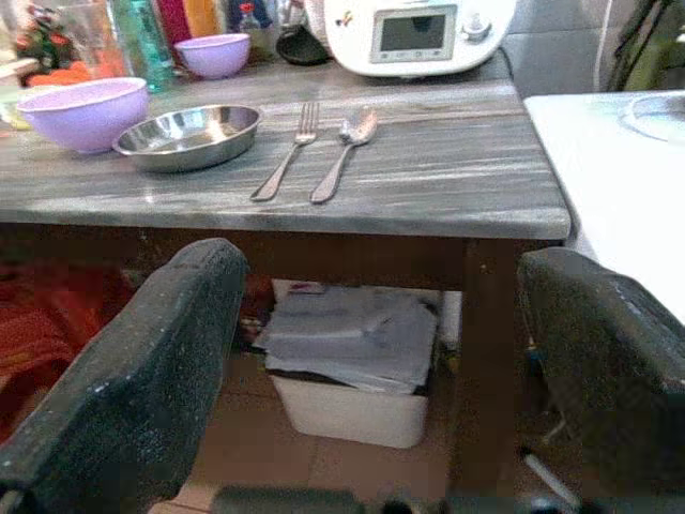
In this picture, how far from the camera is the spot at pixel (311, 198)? 35.3 centimeters
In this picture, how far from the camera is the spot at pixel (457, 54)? 60.1 centimeters
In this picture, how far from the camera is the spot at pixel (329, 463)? 92.0 centimeters
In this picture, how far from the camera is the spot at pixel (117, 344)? 6.4 centimeters
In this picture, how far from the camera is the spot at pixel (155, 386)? 6.1 centimeters
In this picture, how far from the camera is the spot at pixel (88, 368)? 6.1 centimeters
